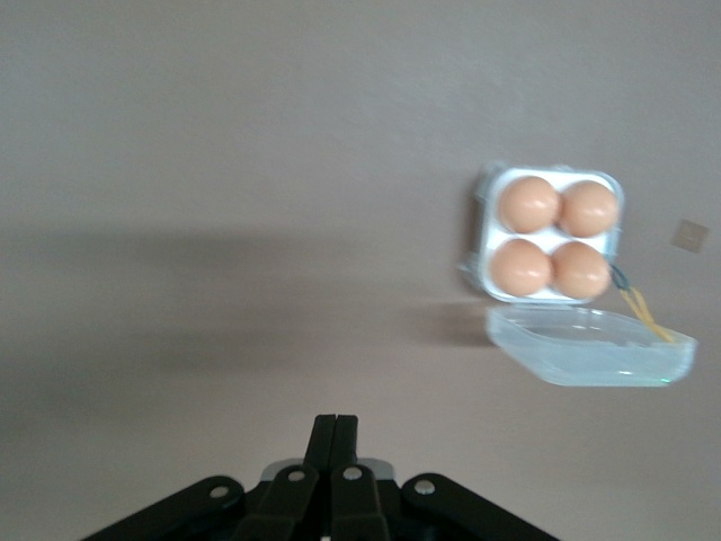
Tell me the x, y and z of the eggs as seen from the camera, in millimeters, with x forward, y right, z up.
(295, 112, 46)

